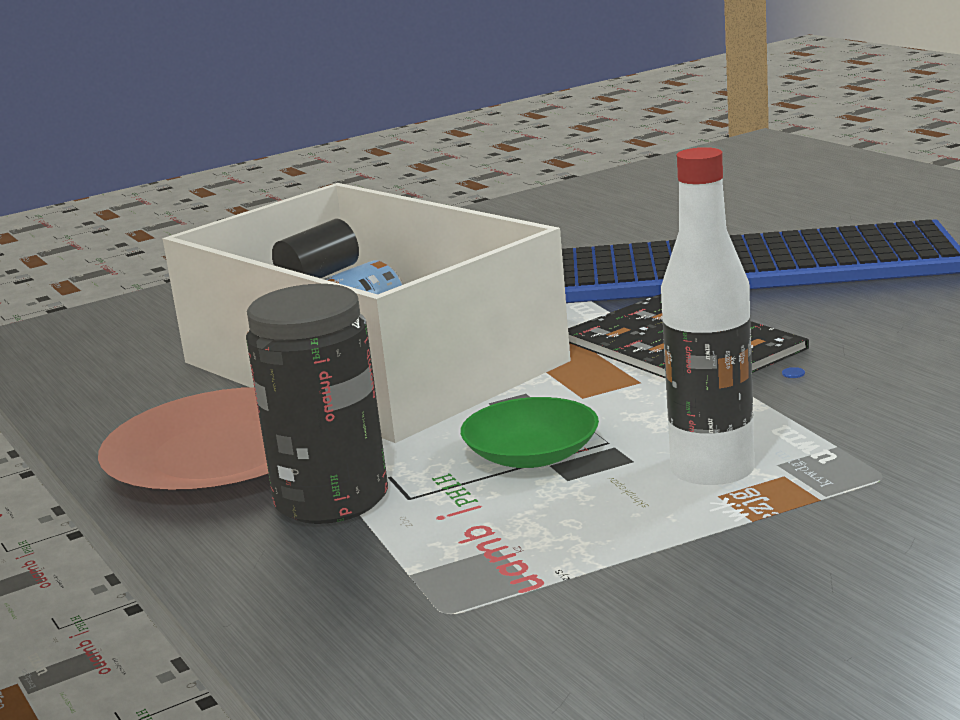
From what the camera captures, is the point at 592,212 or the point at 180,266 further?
the point at 592,212

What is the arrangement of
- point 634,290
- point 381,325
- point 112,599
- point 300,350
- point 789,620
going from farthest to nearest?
point 112,599 > point 634,290 > point 381,325 > point 300,350 > point 789,620

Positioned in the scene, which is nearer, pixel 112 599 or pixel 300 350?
pixel 300 350

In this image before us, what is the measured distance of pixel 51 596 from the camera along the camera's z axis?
2776 millimetres

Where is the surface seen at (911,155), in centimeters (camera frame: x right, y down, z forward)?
(147.0, -69.7, 503.0)

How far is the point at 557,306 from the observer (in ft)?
4.098

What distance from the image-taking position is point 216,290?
1.277 metres

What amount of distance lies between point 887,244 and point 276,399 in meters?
0.695

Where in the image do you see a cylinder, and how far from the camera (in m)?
(318, 249), 1.306 m

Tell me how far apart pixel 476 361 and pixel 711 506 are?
26.6 cm

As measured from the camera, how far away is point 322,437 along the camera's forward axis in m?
1.008

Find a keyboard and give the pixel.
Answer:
(772,259)

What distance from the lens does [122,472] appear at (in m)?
1.117

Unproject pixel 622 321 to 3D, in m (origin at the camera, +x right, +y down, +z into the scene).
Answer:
(0.128, -0.035, 1.325)

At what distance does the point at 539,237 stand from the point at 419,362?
0.155 meters

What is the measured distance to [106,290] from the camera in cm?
449.5

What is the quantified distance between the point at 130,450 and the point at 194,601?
23.9cm

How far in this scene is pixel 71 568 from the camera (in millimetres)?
2871

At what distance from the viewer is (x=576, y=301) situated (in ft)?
4.619
